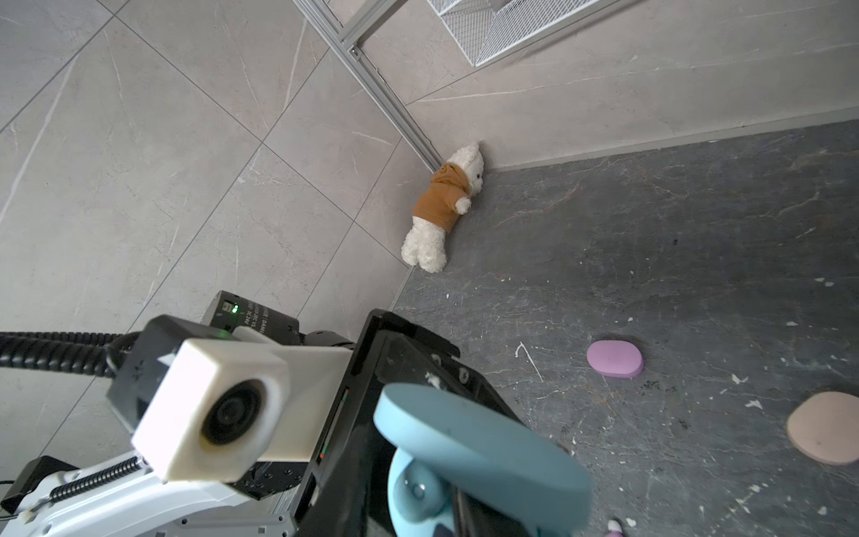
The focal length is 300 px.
### Along the approach vector, what's the offset from the TCP to the shut lilac case near (614, 359)?
a. 437 mm
b. 825 mm
c. 122 mm
d. 231 mm
d. 231 mm

### How far across, left or right, is the shut lilac case near (614, 359) from the jaws?
a. 251 mm to the right
b. 251 mm to the left
a. 251 mm to the right

